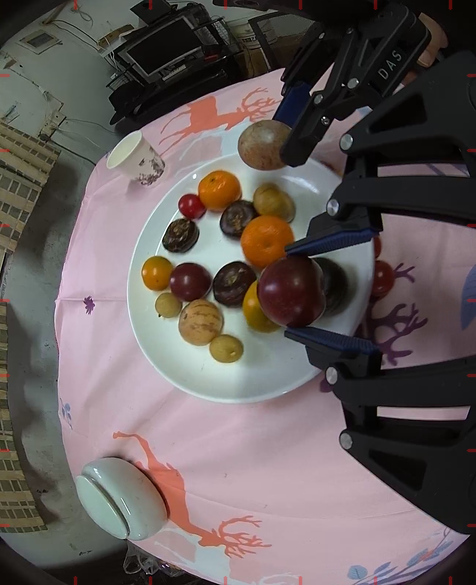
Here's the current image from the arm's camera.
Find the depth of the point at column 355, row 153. About 61 millimetres.
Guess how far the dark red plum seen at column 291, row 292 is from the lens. About 107 millimetres.
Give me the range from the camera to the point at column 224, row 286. About 195 millimetres.
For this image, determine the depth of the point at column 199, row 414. About 207 millimetres.
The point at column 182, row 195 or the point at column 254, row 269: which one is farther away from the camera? The point at column 182, row 195.
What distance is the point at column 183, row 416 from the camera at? About 212 millimetres.
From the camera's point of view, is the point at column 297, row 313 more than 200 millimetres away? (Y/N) N.
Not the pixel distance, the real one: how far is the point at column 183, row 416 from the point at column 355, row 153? About 257 millimetres.
